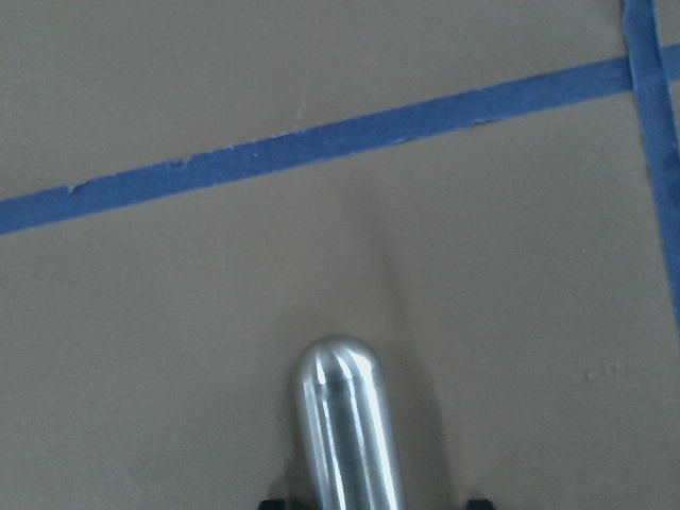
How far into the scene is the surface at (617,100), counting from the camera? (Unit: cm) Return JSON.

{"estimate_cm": 13.8}

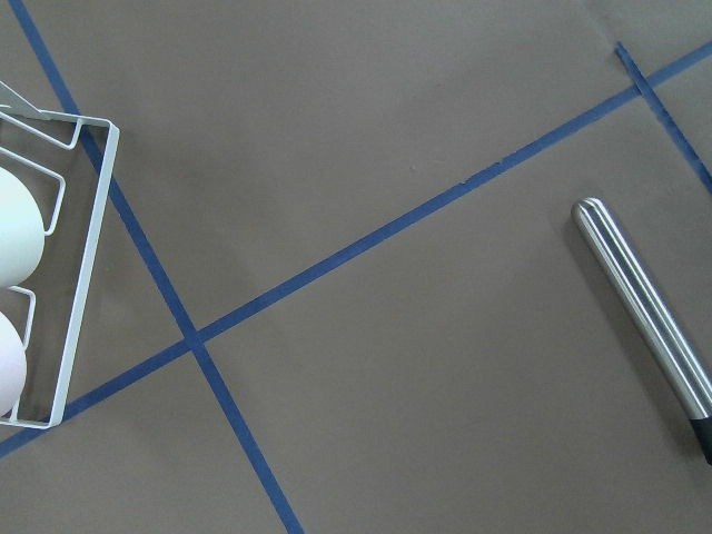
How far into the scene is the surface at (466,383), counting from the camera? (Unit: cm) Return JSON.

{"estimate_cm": 37.8}

